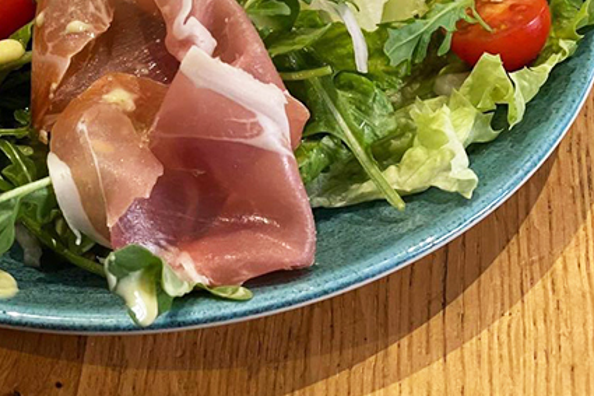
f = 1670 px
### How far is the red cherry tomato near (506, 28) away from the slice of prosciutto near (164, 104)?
105 mm.

